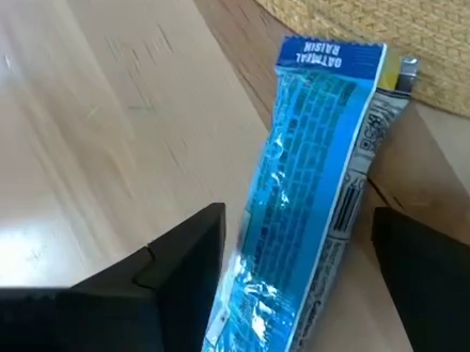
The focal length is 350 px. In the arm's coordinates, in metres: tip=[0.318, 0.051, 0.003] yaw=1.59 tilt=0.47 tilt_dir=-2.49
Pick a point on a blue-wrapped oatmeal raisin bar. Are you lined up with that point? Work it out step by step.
Blue-wrapped oatmeal raisin bar: at (312, 203)
Where the gripper would land: (307, 223)
Error right in the image ≈ 0.005 m
Error up in the image ≈ 0.008 m
Image right, in the arm's axes = (cos(yaw), sin(yaw)) = (cos(1.59), sin(1.59)) = (-0.019, 1.000)
Image up, in the arm's axes = (-sin(yaw), cos(yaw)) = (-1.000, -0.019)
Move = error right * image right + error up * image up = 0.005 * (-0.019, 1.000) + 0.008 * (-1.000, -0.019) = (-0.008, 0.005) m
Target = tip + move = (0.318, 0.051) + (-0.008, 0.005) = (0.310, 0.056) m
Length of the move = sqrt((-0.008)^2 + 0.005^2) = 0.009 m
Lined up (within 0.02 m)? 0.009 < 0.02, so yes
